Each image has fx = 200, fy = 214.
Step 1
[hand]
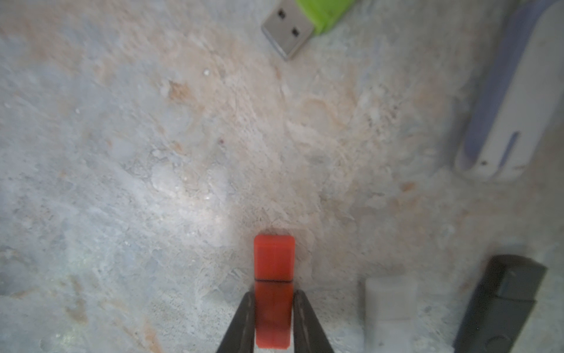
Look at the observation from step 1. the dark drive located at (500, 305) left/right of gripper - right
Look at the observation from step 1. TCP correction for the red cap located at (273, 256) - left 0.0 inches; up 1.1 inches
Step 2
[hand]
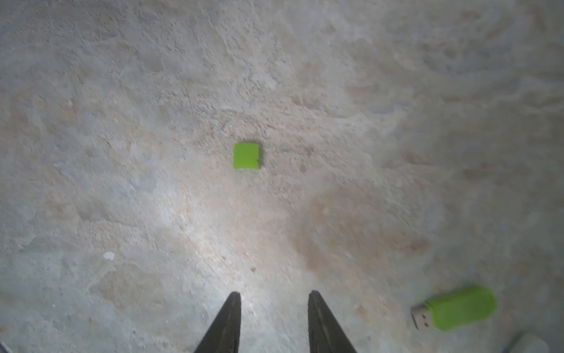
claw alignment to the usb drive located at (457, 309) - right 5.1 inches; down 1.9 inches
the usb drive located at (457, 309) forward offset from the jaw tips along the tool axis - 1.1 inches
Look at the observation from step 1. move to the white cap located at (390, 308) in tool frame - right 2.2 inches; down 0.1 inches; back 0.1 inches
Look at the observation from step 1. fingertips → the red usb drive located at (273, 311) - 0.4 inches
